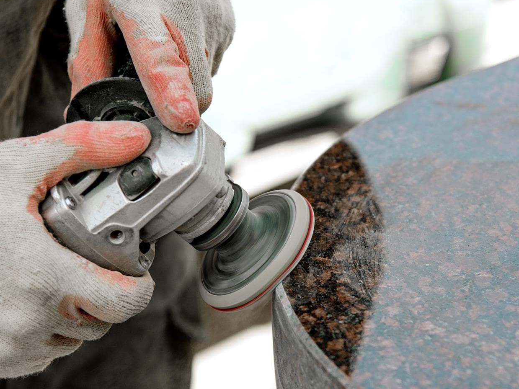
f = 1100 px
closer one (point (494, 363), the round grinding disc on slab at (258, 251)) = point (494, 363)
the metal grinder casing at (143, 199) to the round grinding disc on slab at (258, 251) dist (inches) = 3.9
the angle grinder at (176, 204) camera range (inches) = 28.6
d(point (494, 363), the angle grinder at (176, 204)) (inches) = 9.0
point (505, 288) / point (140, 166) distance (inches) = 9.9
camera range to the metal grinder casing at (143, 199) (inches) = 28.2
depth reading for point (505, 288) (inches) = 27.9
